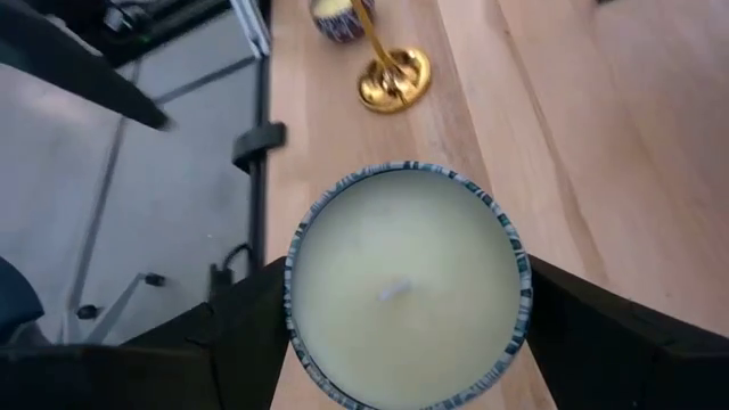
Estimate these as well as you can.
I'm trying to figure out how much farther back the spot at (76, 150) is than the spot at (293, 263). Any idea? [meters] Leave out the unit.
2.134
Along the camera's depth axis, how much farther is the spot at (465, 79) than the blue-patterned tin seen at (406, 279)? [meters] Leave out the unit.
0.201
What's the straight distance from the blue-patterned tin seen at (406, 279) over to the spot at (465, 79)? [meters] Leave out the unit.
0.245
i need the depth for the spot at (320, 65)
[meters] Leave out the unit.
0.371
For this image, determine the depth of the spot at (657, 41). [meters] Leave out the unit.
0.244
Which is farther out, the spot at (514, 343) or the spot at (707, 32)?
spot at (707, 32)
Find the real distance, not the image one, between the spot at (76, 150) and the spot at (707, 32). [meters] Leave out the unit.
2.834
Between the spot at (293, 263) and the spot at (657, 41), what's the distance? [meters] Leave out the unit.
0.290
